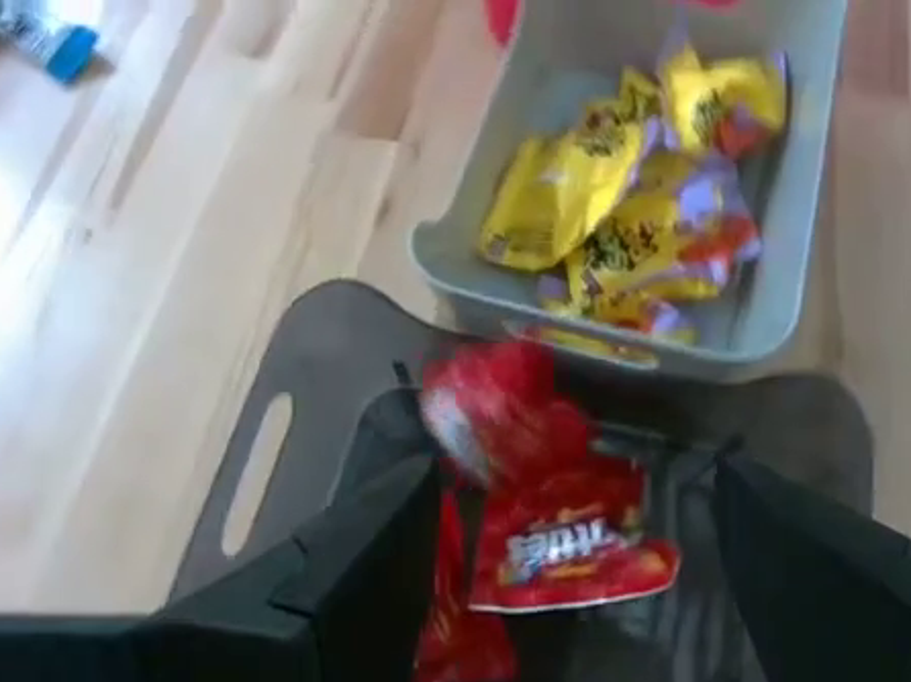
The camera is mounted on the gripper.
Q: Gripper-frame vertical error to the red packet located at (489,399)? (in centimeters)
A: The gripper should go 3.2 cm down.
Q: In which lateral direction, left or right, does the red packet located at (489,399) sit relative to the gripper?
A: Left, judging by the image.
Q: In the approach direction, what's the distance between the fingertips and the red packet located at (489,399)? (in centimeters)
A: 11.7 cm or so.
